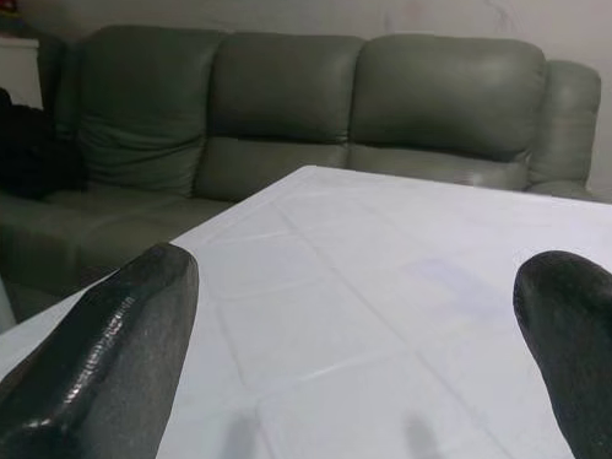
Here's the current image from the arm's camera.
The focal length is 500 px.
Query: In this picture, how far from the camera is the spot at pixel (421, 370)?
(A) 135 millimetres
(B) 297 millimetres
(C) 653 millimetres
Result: B
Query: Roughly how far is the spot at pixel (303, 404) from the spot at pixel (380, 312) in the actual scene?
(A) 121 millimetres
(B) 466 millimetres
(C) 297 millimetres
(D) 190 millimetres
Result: A
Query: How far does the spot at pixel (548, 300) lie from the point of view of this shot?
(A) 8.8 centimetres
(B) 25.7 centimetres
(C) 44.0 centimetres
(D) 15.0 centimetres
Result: A
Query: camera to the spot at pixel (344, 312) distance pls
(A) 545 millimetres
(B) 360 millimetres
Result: B
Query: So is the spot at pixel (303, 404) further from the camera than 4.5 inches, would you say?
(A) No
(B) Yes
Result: B
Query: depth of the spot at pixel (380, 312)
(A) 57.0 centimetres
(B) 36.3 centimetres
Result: B
